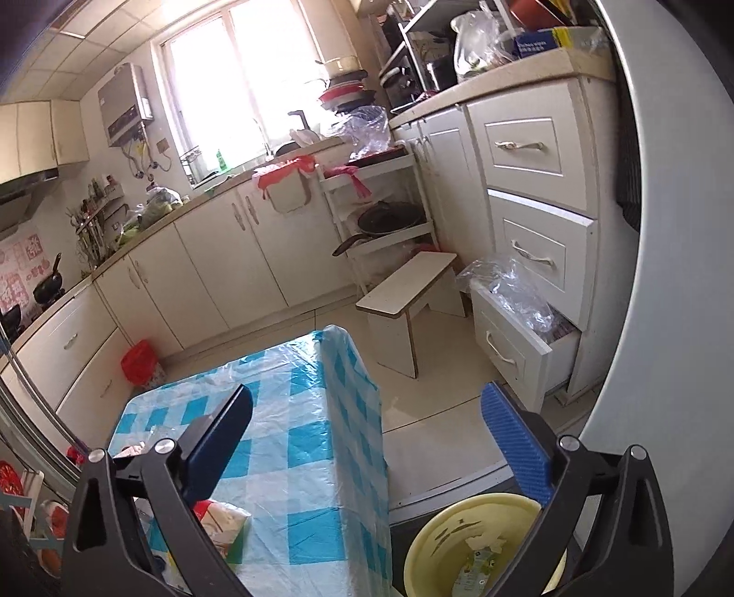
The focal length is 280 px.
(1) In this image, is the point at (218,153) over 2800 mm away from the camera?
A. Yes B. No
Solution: B
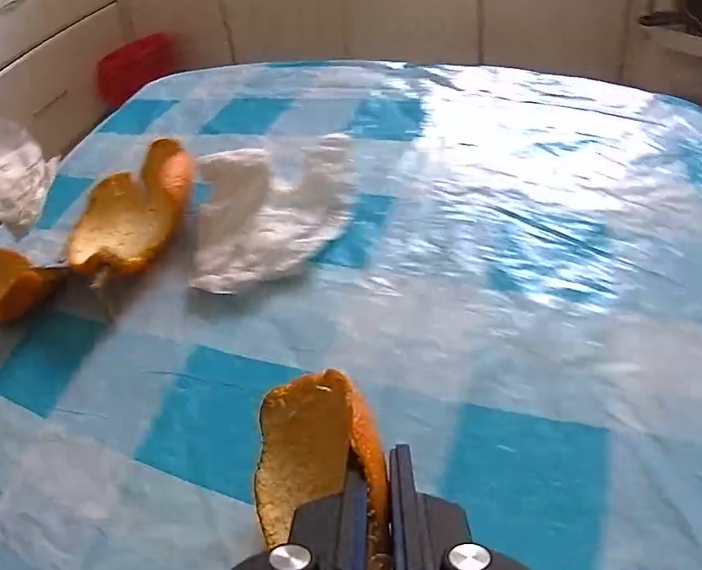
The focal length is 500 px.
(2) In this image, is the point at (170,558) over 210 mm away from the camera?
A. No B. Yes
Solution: A
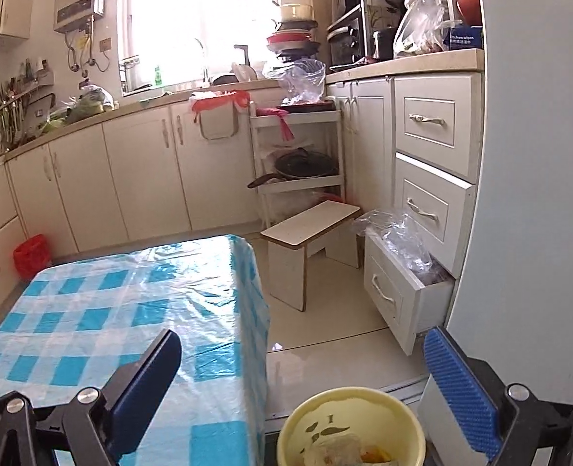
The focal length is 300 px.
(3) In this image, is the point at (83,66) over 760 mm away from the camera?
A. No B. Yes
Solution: B
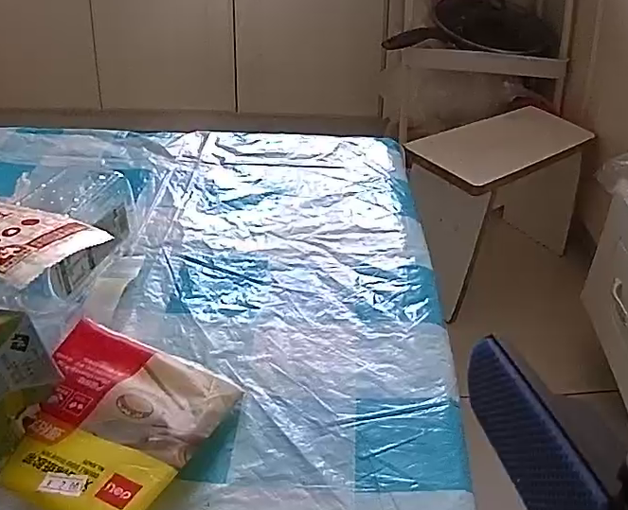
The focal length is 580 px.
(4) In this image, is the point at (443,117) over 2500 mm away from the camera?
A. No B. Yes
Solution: A
